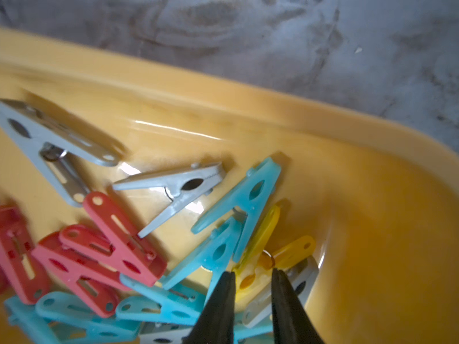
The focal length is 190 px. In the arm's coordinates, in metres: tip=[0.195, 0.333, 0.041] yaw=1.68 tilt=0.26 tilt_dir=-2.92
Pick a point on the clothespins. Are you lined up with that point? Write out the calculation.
Clothespins: pixel (188, 187)
Where the gripper would land: (255, 264)
Error right in the image ≈ -0.035 m
Error up in the image ≈ 0.040 m
Image right, in the arm's axes = (cos(yaw), sin(yaw)) = (cos(1.68), sin(1.68)) = (-0.109, 0.994)
Image up, in the arm's axes = (-sin(yaw), cos(yaw)) = (-0.994, -0.109)
Move = error right × image right + error up × image up = -0.035 × (-0.109, 0.994) + 0.040 × (-0.994, -0.109) = (-0.036, -0.039) m
Target = tip + move = (0.195, 0.333) + (-0.036, -0.039) = (0.159, 0.294) m
Length of the move = √((-0.036)² + (-0.039)²) = 0.053 m
Lined up (within 0.02 m)? 0.053 ≥ 0.02, so no
